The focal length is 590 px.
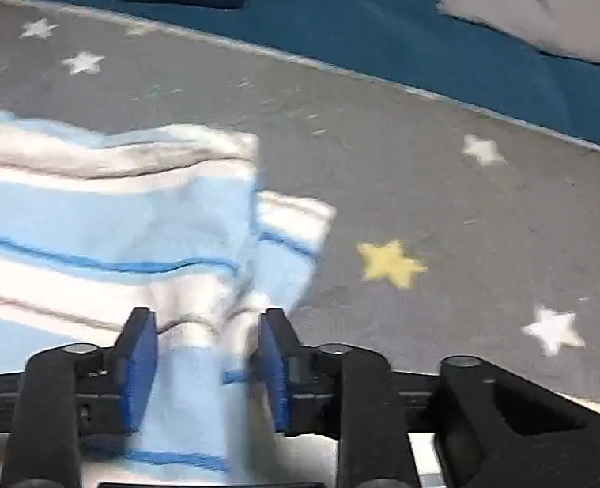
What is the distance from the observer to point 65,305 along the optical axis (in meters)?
0.167

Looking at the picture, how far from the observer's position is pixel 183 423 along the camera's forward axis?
0.437ft

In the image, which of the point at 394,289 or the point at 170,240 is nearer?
the point at 170,240

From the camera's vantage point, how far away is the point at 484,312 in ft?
0.732

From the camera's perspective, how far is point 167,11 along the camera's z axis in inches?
41.60

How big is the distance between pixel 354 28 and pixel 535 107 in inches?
15.95

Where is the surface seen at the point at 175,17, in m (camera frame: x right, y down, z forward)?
(-0.233, -0.434, 1.053)

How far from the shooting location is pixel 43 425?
0.230ft

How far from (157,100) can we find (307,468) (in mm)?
199

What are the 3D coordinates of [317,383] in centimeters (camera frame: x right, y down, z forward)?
(0.3, 2.4, 10.0)

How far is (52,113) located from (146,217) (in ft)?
0.342

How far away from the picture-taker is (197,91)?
0.291 m

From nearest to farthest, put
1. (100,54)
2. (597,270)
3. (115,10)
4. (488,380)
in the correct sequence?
(488,380) < (597,270) < (100,54) < (115,10)

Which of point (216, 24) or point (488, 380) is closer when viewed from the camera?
point (488, 380)

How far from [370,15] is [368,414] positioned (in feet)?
4.131

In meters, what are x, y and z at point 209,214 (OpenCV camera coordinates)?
(-0.028, -0.009, 0.184)

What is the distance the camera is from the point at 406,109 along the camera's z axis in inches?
12.38

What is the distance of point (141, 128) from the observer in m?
0.261

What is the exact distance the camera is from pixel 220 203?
189 millimetres

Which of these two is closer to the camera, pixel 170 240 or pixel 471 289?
pixel 170 240

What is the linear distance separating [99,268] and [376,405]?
122 millimetres

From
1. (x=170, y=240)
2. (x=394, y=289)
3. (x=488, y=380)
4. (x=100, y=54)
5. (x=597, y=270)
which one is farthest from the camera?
(x=100, y=54)
